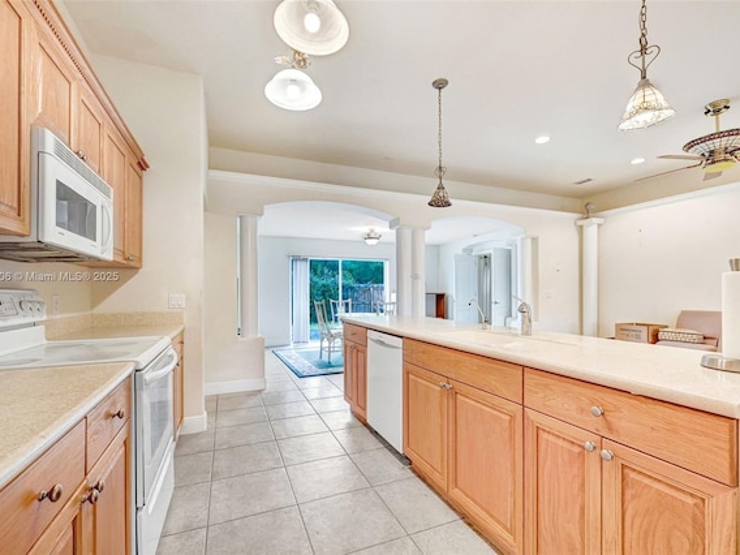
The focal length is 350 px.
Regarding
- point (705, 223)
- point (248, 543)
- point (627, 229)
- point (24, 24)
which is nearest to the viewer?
point (24, 24)

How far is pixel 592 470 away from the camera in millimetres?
1111

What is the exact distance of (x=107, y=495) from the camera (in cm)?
105

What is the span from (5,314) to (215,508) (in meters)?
1.35

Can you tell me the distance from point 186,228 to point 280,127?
153 cm

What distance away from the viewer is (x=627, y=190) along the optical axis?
5.87 m

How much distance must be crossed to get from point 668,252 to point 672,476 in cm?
571

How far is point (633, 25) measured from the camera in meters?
2.27

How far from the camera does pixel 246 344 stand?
13.1ft

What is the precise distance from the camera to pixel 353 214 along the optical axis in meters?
5.90

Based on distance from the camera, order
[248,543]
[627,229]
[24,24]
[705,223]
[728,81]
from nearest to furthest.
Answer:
[24,24], [248,543], [728,81], [705,223], [627,229]

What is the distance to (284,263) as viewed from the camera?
26.6 feet

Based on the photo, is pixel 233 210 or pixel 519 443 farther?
pixel 233 210

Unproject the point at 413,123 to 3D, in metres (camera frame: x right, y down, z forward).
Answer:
(0.44, -1.57, 3.57)

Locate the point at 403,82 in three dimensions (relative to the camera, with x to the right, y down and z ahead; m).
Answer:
(0.27, -1.60, 2.88)

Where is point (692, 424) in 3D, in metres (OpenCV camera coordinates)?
(0.80, 0.37, 0.88)

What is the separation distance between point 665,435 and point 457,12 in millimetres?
2405

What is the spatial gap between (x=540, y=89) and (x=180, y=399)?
12.6ft

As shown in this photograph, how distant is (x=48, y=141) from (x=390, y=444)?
255cm

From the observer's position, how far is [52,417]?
2.51ft

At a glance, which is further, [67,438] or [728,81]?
[728,81]

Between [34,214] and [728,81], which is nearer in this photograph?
[34,214]

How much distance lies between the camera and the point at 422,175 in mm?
5155
